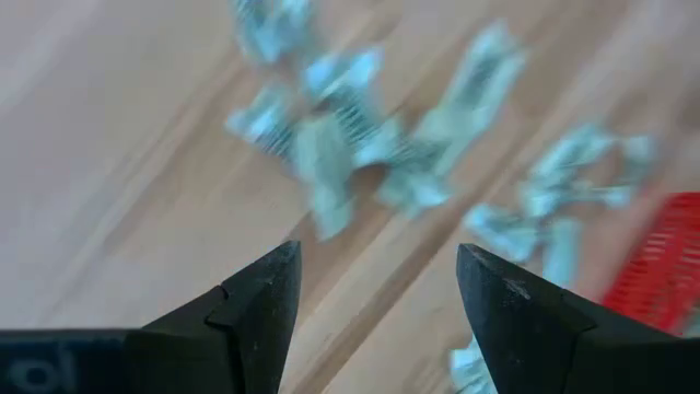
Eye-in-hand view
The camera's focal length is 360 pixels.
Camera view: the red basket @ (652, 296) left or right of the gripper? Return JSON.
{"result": "right"}
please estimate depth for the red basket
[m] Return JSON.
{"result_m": 0.263}
